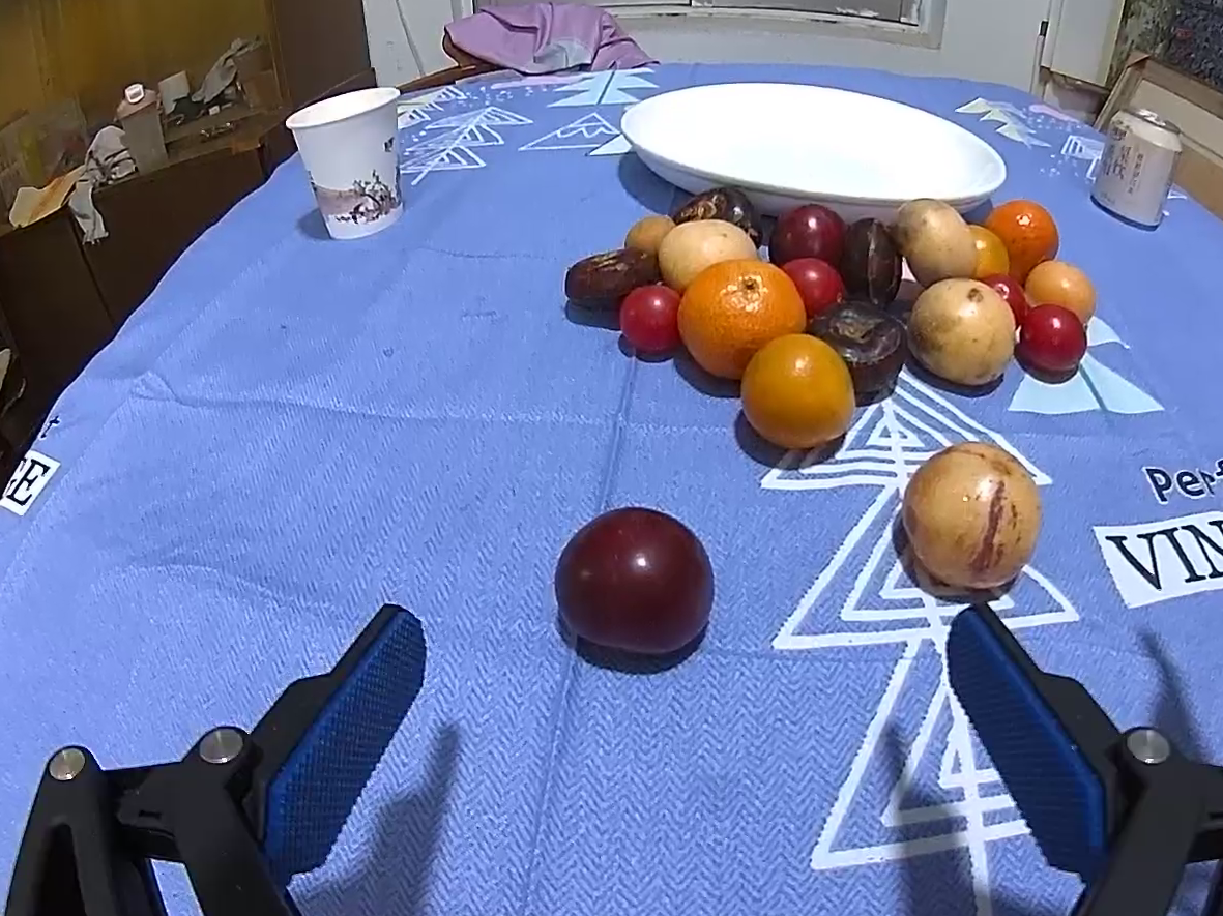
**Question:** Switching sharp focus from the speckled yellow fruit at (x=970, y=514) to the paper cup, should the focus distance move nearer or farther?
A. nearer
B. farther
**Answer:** B.

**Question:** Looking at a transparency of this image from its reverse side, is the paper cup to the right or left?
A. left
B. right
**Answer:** B.

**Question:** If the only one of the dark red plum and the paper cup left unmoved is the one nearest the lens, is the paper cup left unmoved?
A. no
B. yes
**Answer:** A.

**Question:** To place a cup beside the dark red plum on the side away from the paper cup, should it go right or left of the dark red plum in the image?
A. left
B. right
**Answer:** B.

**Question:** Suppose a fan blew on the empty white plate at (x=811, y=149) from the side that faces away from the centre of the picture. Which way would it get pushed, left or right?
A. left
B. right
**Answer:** A.

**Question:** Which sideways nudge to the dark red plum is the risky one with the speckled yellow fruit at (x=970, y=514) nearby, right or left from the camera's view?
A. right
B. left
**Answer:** A.

